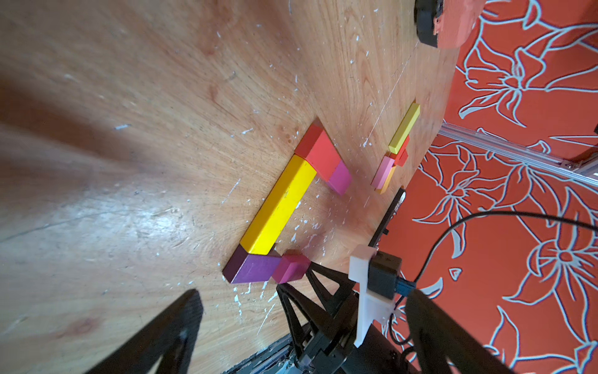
camera depth of the magenta block at (293, 265): 0.265 m
distance, fingertips to the long yellow block at (277, 209): 0.093 m
the red block at (316, 150) gripper-relative location: 0.013 m right, 0.026 m up, 0.118 m forward
the magenta block at (293, 265) left-right relation to gripper: Left
the purple block at (248, 268) distance from viewpoint: 0.185 m
side shift to align with the purple block at (248, 268): 0.048 m left
